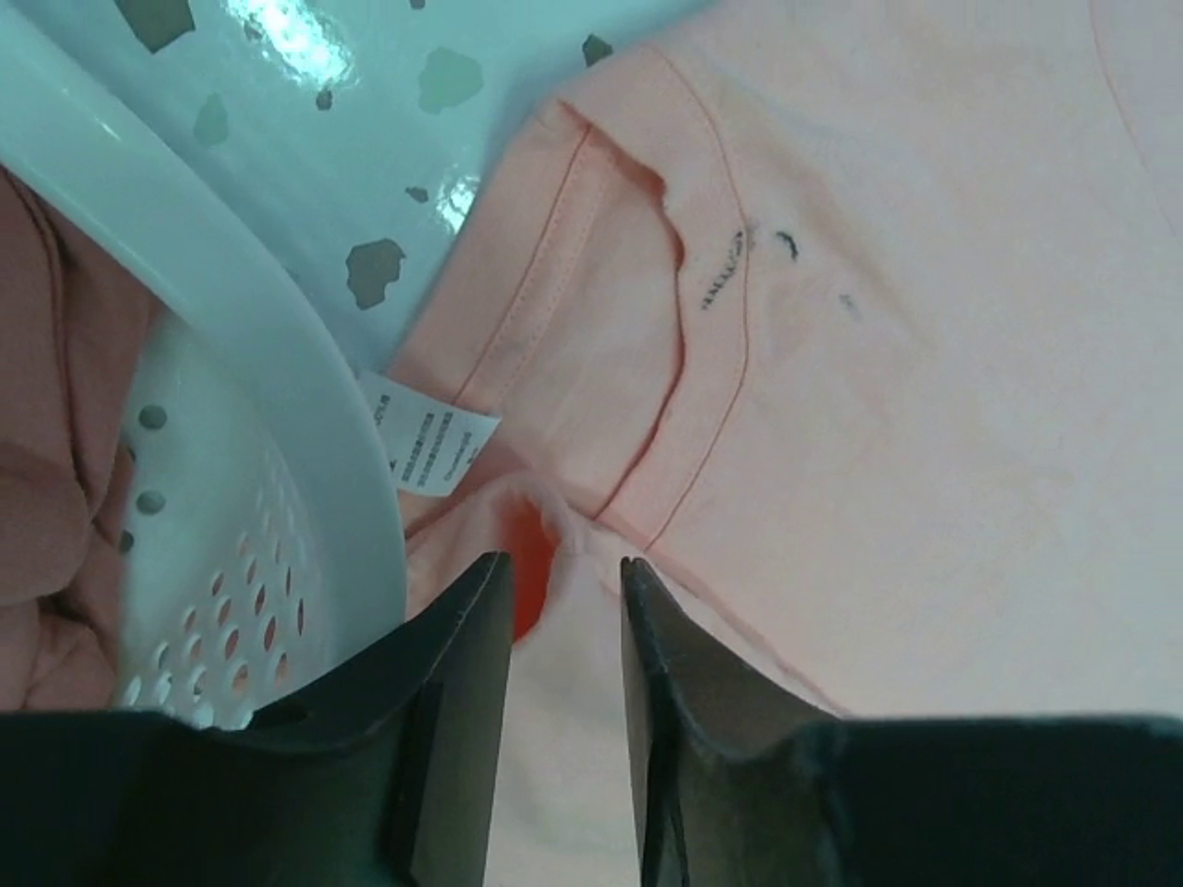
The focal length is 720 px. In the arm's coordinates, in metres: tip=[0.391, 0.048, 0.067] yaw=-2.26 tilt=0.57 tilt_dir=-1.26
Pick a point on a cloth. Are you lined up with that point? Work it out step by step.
Cloth: pixel (76, 315)
Where the gripper would land: (514, 487)
Error right in the picture: about -0.082 m
Error up in the picture: about 0.052 m
Picture right, in the arm's axes = (cos(yaw), sin(yaw)) = (cos(-2.26), sin(-2.26)) = (-0.636, -0.772)
Picture up, in the arm's axes = (-sin(yaw), cos(yaw)) = (0.772, -0.636)
Move = error right * picture right + error up * picture up = -0.082 * (-0.636, -0.772) + 0.052 * (0.772, -0.636) = (0.092, 0.030) m
New position = tip + move = (0.391, 0.048) + (0.092, 0.030) = (0.483, 0.078) m
Length of the move = sqrt(0.092^2 + 0.030^2) = 0.097 m
Lined up (within 0.02 m)? 0.097 >= 0.02, so no
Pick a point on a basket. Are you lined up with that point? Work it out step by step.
Basket: pixel (261, 546)
Where the gripper would land: (514, 487)
Error right in the picture: about -0.059 m
Error up in the picture: about 0.004 m
Picture right, in the arm's axes = (cos(yaw), sin(yaw)) = (cos(-2.26), sin(-2.26)) = (-0.636, -0.772)
Picture up, in the arm's axes = (-sin(yaw), cos(yaw)) = (0.772, -0.636)
Move = error right * picture right + error up * picture up = -0.059 * (-0.636, -0.772) + 0.004 * (0.772, -0.636) = (0.041, 0.043) m
New position = tip + move = (0.391, 0.048) + (0.041, 0.043) = (0.432, 0.091) m
Length of the move = sqrt(0.041^2 + 0.043^2) = 0.059 m
Lined up (within 0.02 m)? 0.059 >= 0.02, so no
